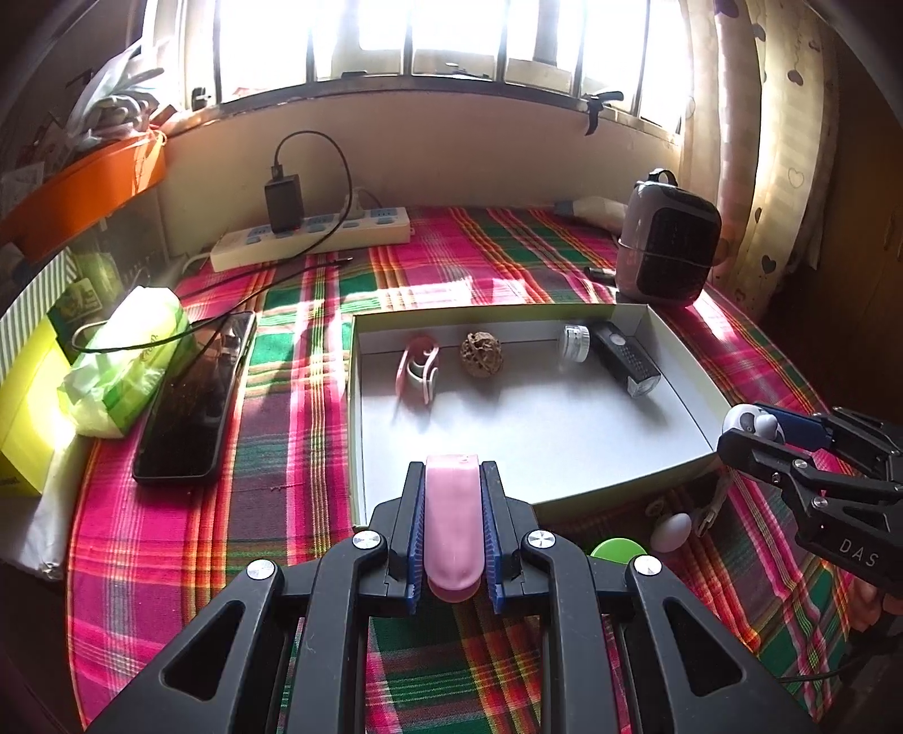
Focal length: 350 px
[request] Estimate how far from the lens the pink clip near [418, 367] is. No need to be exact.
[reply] approximately 219mm
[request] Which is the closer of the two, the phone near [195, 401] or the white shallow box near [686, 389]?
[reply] the phone
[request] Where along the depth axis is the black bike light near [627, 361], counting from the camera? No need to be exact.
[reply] approximately 224mm
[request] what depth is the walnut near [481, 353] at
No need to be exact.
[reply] approximately 217mm
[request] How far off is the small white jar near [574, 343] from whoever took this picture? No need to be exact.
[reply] approximately 233mm
